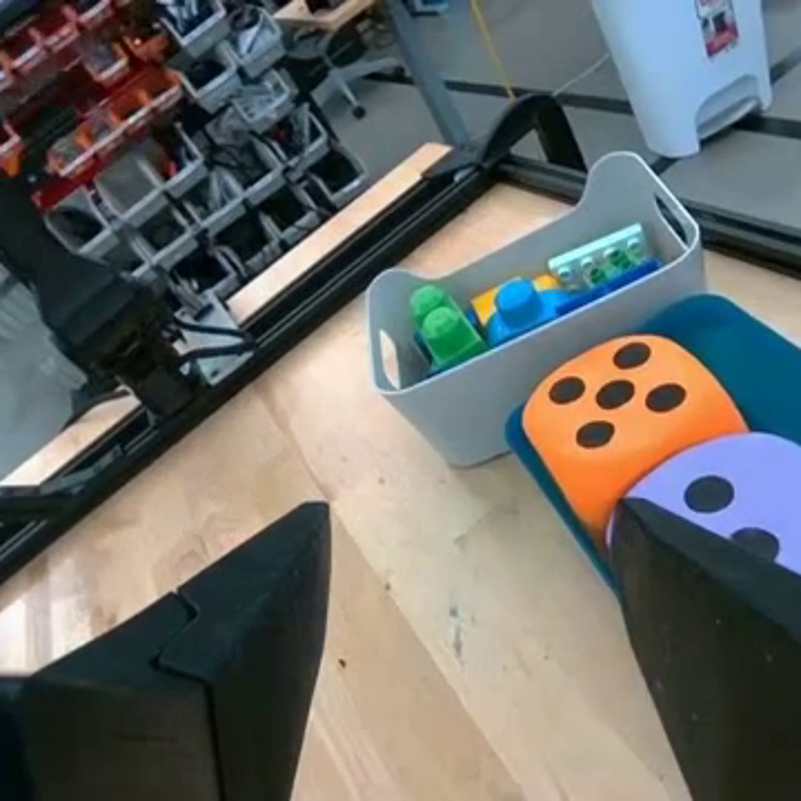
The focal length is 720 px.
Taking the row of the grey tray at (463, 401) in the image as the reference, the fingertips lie below it.
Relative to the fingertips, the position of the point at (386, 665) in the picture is lower.
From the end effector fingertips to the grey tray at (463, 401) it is 0.297 m.
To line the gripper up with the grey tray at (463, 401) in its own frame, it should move 0.025 m right and 0.085 m down.
